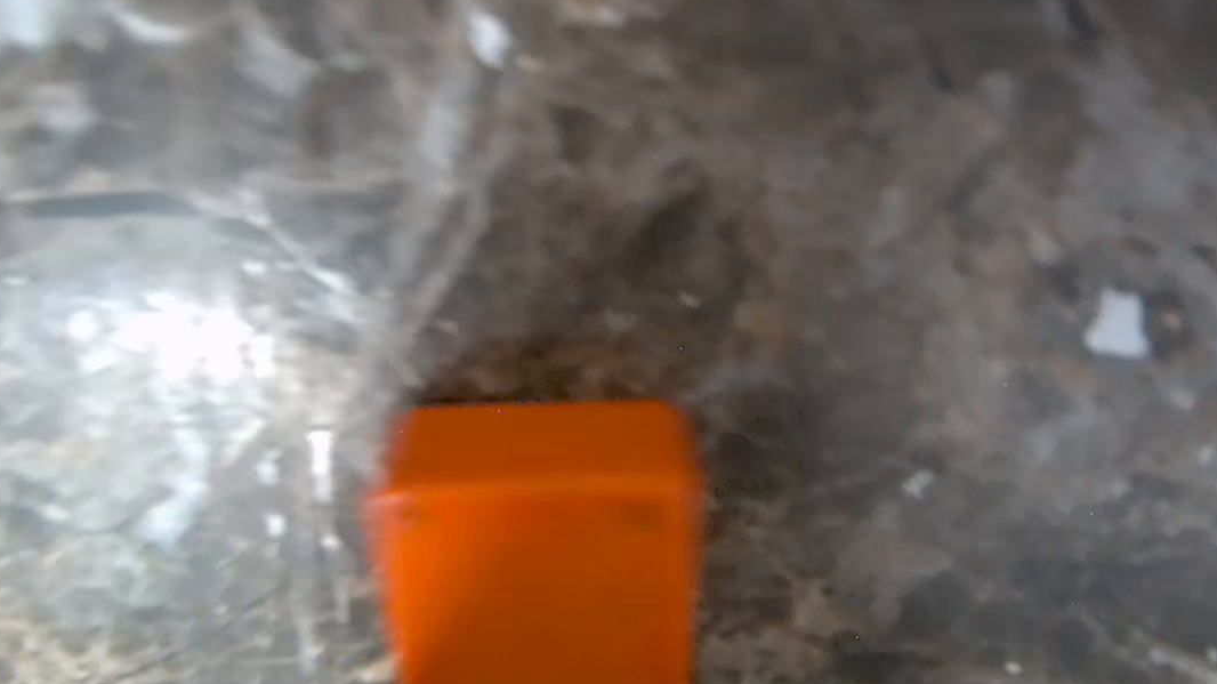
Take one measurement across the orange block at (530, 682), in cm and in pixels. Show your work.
Physical size ≈ 2.9 cm
Endpoints: (399, 682), (691, 682)
Size in pixels = 691 − 399 = 292 px
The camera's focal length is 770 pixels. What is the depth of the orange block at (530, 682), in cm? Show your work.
Depth = focal length × physical size / size in pixels = 770 × 2.9 / 292 = 7.6 cm
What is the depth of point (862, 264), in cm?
7.4
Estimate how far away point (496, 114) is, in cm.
7.0
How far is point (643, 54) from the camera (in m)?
0.068
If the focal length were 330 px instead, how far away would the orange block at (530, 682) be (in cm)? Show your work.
Depth = focal length × physical size / size in pixels = 330 × 2.9 / 292 = 3.3 cm
